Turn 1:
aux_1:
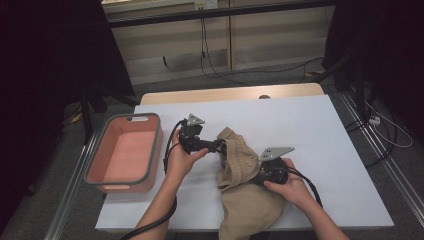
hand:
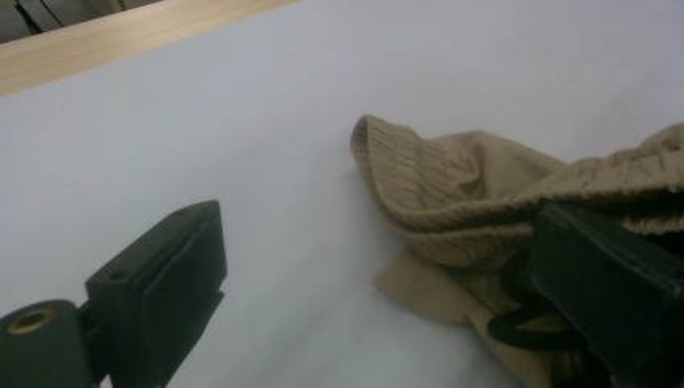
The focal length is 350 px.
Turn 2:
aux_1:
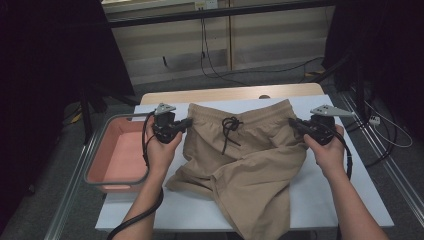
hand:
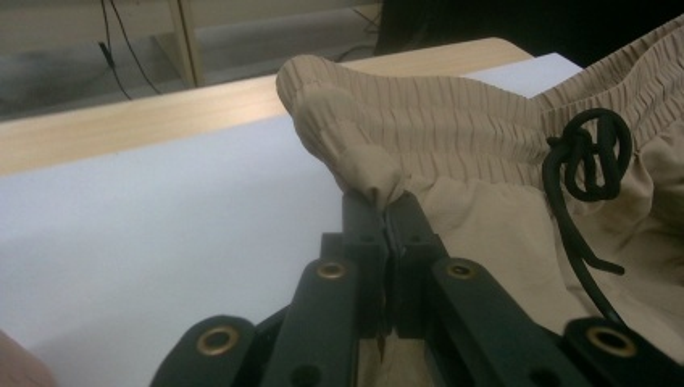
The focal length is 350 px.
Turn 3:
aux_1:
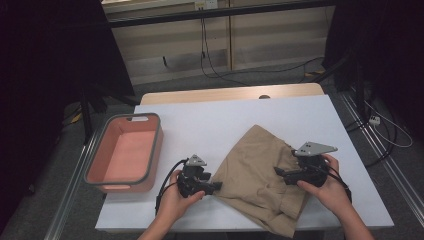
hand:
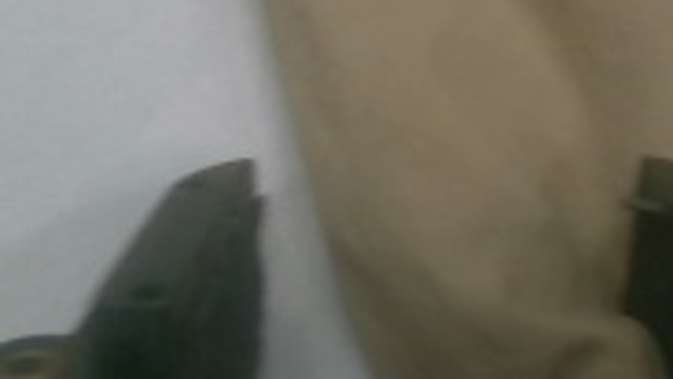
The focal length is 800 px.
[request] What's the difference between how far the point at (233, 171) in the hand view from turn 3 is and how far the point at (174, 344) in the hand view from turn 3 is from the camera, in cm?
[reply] 3.9
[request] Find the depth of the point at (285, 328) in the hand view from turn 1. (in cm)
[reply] 15.4
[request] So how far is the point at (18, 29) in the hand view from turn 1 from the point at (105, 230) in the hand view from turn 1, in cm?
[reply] 147.9
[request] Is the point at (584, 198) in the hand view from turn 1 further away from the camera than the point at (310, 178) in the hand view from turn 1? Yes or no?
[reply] No.
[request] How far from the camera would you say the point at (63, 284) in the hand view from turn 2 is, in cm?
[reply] 21.1
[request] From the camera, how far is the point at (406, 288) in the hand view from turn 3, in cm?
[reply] 9.3
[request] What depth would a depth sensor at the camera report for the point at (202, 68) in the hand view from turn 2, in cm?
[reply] 140.7
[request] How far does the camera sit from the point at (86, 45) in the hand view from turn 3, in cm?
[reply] 12.1
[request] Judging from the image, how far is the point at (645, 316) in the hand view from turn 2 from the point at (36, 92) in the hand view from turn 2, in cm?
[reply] 172.7
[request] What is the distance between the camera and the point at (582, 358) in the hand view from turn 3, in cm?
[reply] 8.8
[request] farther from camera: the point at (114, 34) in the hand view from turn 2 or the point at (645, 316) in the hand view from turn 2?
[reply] point at (114, 34) in the hand view from turn 2
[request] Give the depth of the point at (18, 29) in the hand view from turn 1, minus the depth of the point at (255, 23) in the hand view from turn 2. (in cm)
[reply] -67.0
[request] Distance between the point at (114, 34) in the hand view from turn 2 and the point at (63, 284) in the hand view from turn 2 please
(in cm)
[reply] 123.3
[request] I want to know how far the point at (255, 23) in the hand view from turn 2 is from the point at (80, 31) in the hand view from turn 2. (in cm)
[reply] 91.7
